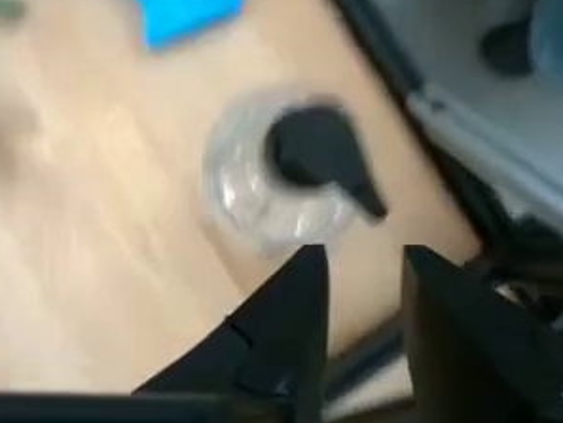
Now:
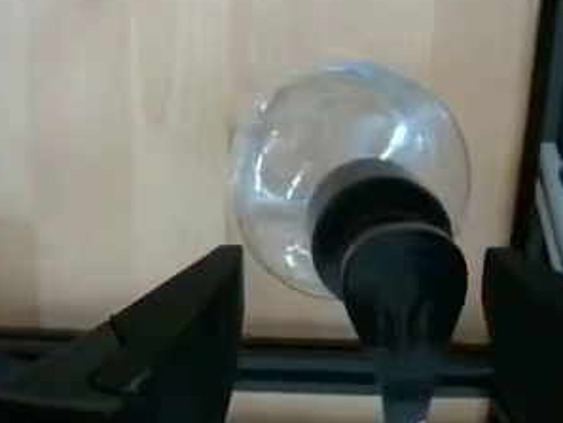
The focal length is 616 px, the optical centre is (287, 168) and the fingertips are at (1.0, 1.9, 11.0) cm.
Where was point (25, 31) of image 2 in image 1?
[21, 253]
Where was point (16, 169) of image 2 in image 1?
[74, 354]
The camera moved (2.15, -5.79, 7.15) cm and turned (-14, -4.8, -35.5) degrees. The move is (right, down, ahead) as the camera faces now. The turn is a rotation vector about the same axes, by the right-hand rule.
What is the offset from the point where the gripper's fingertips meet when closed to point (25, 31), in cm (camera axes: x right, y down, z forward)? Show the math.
Match in image 1: (21, 253)
Lens distortion: small
With the camera's turn undone = (21, 253) rotated by (14, 4.8, 35.5) degrees = (117, -44)
Shift in x = 117 − 25 = 92 px
Pixels from centre = 117 − 287 = -170 px
Depth = (focal length × move right − pixels from centre × move ahead) ÷ shift = (616 × 2.15 − (-170) × 7.15) ÷ 92 = (1324.4 − (-1215.5)) ÷ 92 = 2539.9 ÷ 92 = 27.6 cm
Right of the camera = (x − centre x) × depth ÷ focal length = (25 − 287) × 27.6 ÷ 616 = -11.7 cm
Down from the camera = (y − centre y) × depth ÷ focal length = (31 − 168) × 27.6 ÷ 616 = -6.1 cm
From the fingertips = (right, down, depth) − fingertips = (-11.7, -6.1, 27.6) − (1.0, 1.9, 11.0) = (-12.7, -8.0, 16.6) cm
Between the fingers? no
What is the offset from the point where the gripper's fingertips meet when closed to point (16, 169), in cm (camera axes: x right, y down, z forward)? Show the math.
Match in image 1: (74, 354)
Lens distortion: small
With the camera's turn undone = (74, 354) rotated by (14, 4.8, 35.5) degrees = (110, 70)
Shift in y = 70 − 169 = -99 px
Pixels from centre = 70 − 168 = -98 px
Depth = (focal length × move down − pixels from centre × move ahead) ÷ shift = (616 × (-5.79) − (-98) × 7.15) ÷ (-99) = (-3566.64 − (-700.7)) ÷ (-99) = -2865.94 ÷ (-99) = 28.9 cm
Right of the camera ≈ -12.9 cm
Down from the camera ≈ 0.1 cm
From the fingertips = (right, down, depth) − fingertips = (-12.9, 0.1, 28.9) − (1.0, 1.9, 11.0) = (-13.9, -1.8, 17.9) cm
Between the fingers? no
